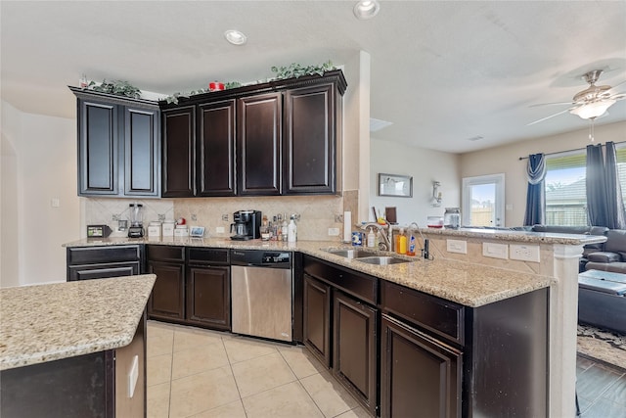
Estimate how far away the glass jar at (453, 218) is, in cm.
205.7
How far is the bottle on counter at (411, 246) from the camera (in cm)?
202.5
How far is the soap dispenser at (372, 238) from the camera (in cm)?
235.9
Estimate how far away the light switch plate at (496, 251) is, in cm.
164.5
